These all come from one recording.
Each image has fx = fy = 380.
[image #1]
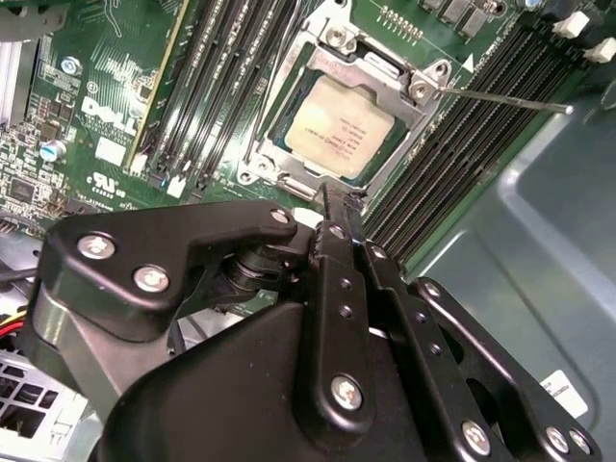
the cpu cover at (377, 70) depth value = 0.17 metres
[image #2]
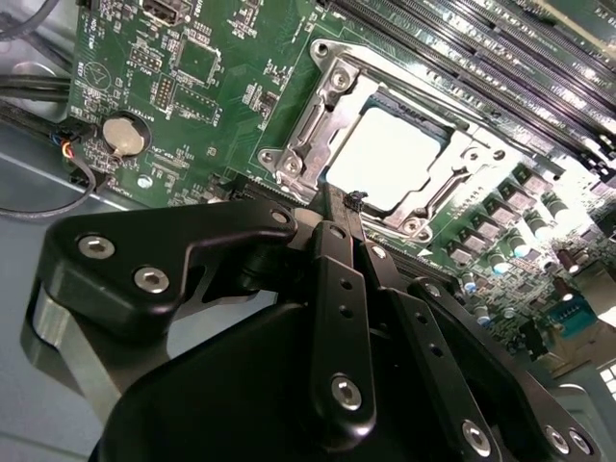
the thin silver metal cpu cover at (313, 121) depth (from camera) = 0.17 metres
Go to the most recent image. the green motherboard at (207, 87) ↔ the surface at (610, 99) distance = 0.17 metres
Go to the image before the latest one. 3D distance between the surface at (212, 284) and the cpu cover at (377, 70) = 0.12 metres
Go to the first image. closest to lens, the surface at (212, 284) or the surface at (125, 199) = The surface at (212, 284)
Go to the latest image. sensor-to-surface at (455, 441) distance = 0.06 metres
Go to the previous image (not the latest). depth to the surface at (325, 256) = 0.10 metres
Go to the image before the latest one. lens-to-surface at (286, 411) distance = 0.06 metres
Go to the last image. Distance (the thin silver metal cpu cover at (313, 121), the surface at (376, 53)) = 0.04 metres
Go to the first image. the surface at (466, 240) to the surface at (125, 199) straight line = 0.19 metres
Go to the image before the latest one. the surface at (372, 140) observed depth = 0.19 metres
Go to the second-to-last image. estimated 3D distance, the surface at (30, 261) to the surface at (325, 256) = 0.23 metres
